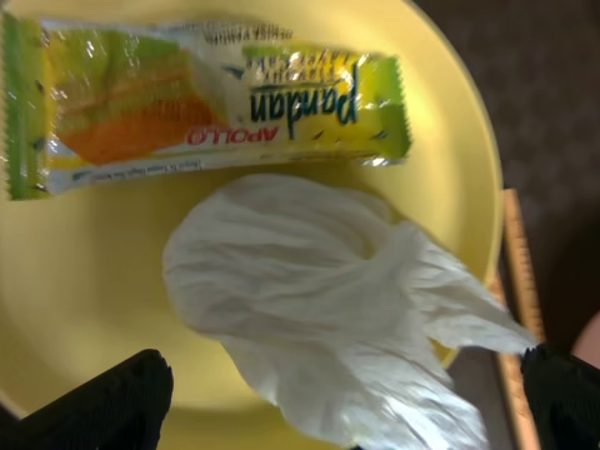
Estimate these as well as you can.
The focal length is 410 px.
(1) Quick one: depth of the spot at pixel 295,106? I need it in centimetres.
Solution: around 14.8 centimetres
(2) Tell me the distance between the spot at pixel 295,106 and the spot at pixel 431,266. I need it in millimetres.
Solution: around 74 millimetres
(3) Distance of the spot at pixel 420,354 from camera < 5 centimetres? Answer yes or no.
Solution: no
